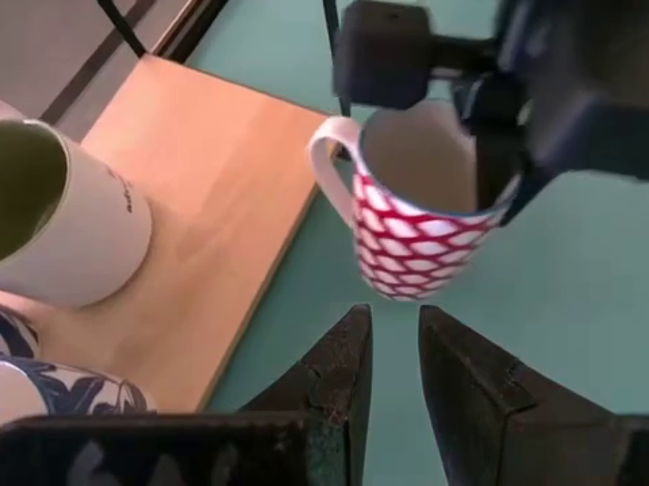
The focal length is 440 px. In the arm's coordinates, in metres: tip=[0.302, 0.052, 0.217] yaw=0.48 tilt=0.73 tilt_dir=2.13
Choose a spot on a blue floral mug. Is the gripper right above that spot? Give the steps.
Blue floral mug: at (0, 378)
Going straight down, the gripper lands at: (393, 386)
Gap right in the image ~ -0.170 m
Gap up in the image ~ -0.006 m
Image right, in the arm's axes = (cos(yaw), sin(yaw)) = (cos(0.48), sin(0.48)) = (0.887, 0.462)
Image up, in the arm's axes = (-sin(yaw), cos(yaw)) = (-0.462, 0.887)
Move = gap right * image right + gap up * image up = -0.170 * (0.887, 0.462) + (-0.006) * (-0.462, 0.887) = (-0.148, -0.084) m
New position = tip + move = (0.302, 0.052) + (-0.148, -0.084) = (0.154, -0.032) m
Length of the move = sqrt((-0.148)**2 + (-0.084)**2) = 0.170 m
Lined up (within 0.02 m)? 0.170 >= 0.02, so no
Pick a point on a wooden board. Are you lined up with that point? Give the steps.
Wooden board: at (218, 231)
Going straight down, the gripper lands at: (393, 386)
Gap right in the image ~ -0.124 m
Gap up in the image ~ 0.105 m
Image right, in the arm's axes = (cos(yaw), sin(yaw)) = (cos(0.48), sin(0.48)) = (0.887, 0.462)
Image up, in the arm's axes = (-sin(yaw), cos(yaw)) = (-0.462, 0.887)
Move = gap right * image right + gap up * image up = -0.124 * (0.887, 0.462) + 0.105 * (-0.462, 0.887) = (-0.158, 0.036) m
New position = tip + move = (0.302, 0.052) + (-0.158, 0.036) = (0.144, 0.088) m
Length of the move = sqrt((-0.158)**2 + 0.036**2) = 0.162 m
Lined up (within 0.02 m)? 0.162 >= 0.02, so no
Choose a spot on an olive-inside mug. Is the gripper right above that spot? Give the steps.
Olive-inside mug: at (29, 209)
Going straight down, the gripper lands at: (393, 386)
Gap right in the image ~ -0.244 m
Gap up in the image ~ 0.110 m
Image right, in the arm's axes = (cos(yaw), sin(yaw)) = (cos(0.48), sin(0.48)) = (0.887, 0.462)
Image up, in the arm's axes = (-sin(yaw), cos(yaw)) = (-0.462, 0.887)
Move = gap right * image right + gap up * image up = -0.244 * (0.887, 0.462) + 0.110 * (-0.462, 0.887) = (-0.267, -0.015) m
New position = tip + move = (0.302, 0.052) + (-0.267, -0.015) = (0.035, 0.037) m
Length of the move = sqrt((-0.267)**2 + (-0.015)**2) = 0.267 m
Lined up (within 0.02 m)? 0.267 >= 0.02, so no
